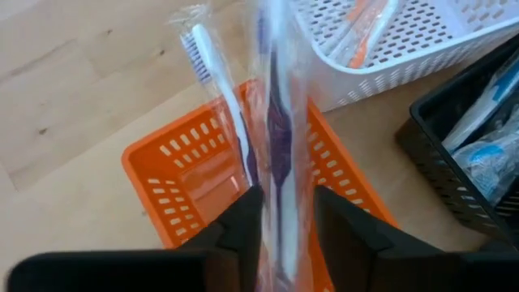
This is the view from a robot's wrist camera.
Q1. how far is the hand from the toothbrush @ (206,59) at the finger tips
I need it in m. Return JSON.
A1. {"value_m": 0.087}

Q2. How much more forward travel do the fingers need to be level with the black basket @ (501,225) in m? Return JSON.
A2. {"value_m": 0.031}

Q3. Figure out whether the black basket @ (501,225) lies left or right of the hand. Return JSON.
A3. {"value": "right"}

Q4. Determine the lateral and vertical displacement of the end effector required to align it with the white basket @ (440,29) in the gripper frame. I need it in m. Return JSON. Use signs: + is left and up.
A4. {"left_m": -0.153, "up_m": 0.077}

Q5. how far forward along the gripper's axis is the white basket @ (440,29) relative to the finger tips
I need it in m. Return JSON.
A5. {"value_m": 0.165}

